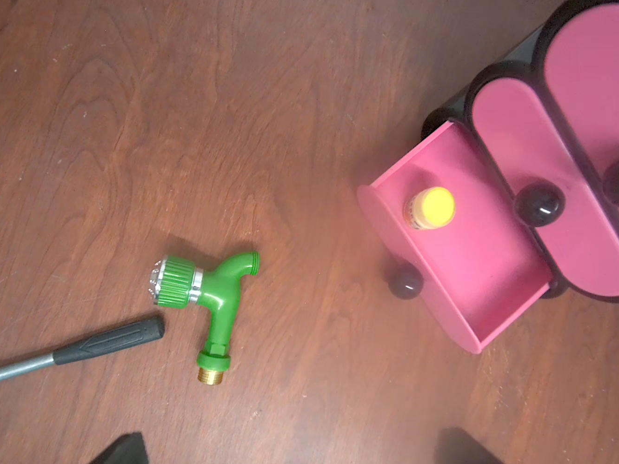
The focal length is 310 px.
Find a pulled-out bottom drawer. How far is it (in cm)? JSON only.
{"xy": [483, 275], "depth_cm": 31.7}
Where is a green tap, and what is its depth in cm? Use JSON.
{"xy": [216, 291], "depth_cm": 25.1}
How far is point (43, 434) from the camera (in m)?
0.25
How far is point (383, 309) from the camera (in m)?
0.31
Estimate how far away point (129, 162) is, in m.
0.27
